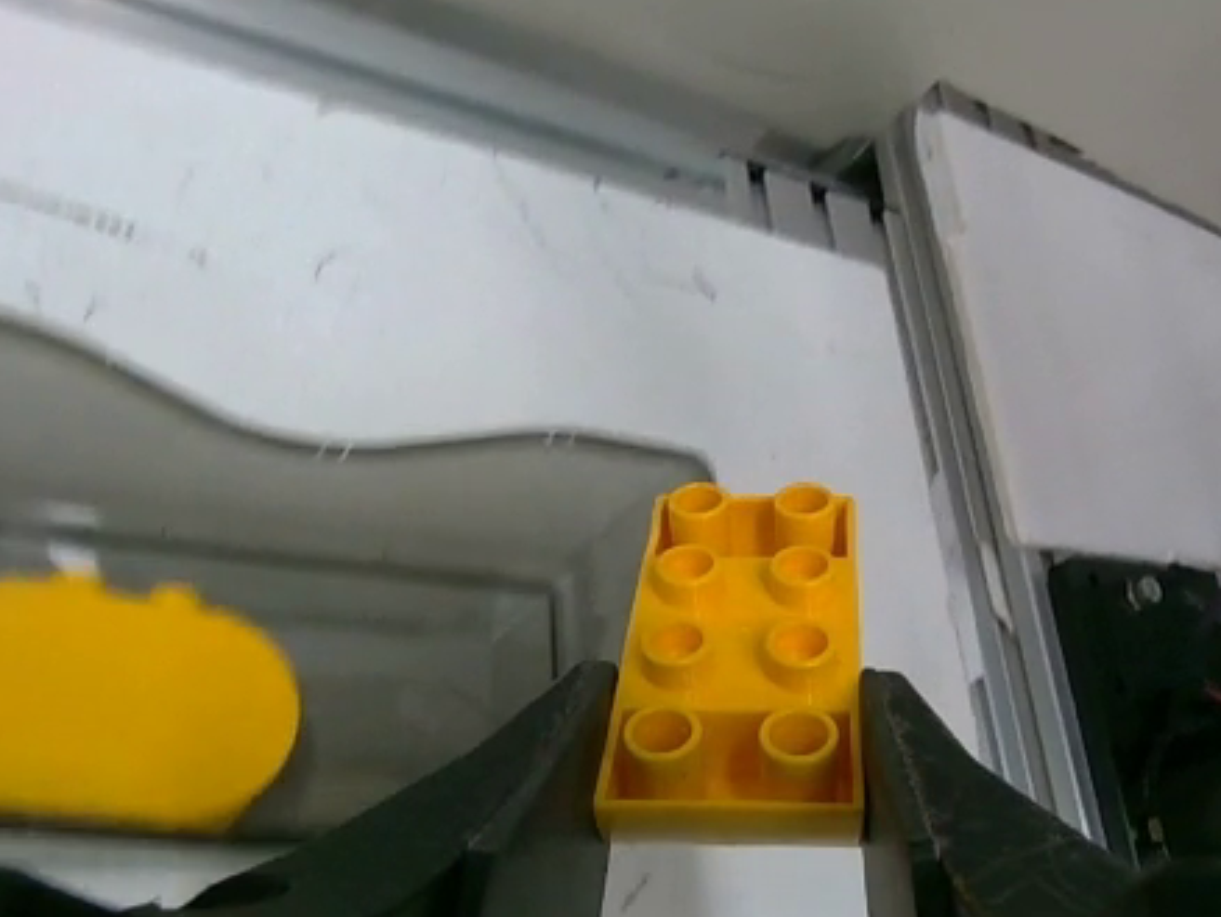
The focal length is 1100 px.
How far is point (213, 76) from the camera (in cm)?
27.9
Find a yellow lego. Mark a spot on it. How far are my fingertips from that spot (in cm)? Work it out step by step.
Where the fingertips would meet: pixel (736, 694), depth ≈ 14.9 cm
Yellow lego: pixel (731, 742), depth ≈ 13.7 cm
Forward = object depth - fingertip depth = 13.7 - 14.9 = -1.2 cm
Right of the fingertips ≈ 0.0 cm
Down from the fingertips ≈ 0.5 cm
Distance = √(forward² + right² + down²) = √((-1.2)² + 0.0² + 0.5²) = 1.3 cm
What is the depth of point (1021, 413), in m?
0.419
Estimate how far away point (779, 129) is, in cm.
46.7
